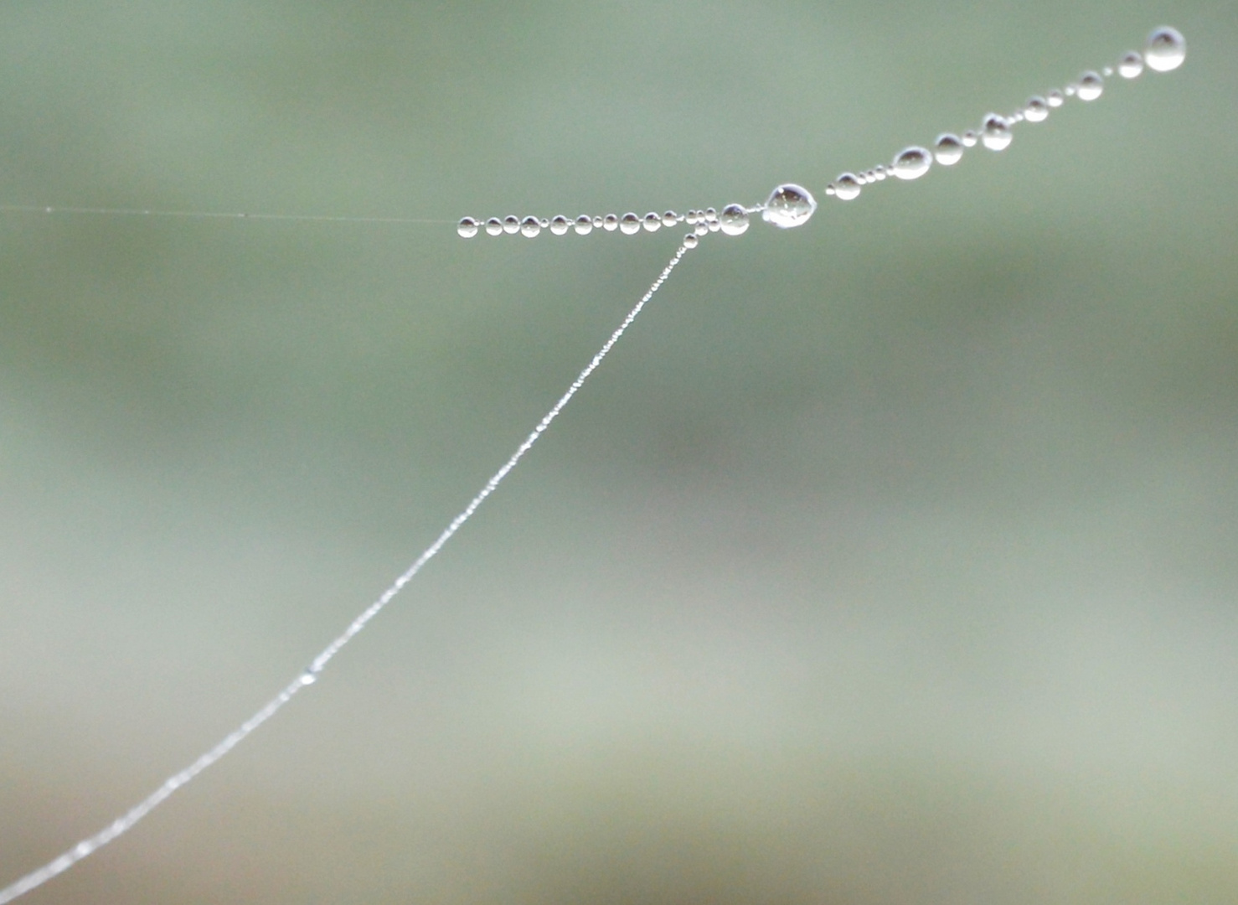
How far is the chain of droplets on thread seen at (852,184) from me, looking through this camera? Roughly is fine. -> That's 0.04m.
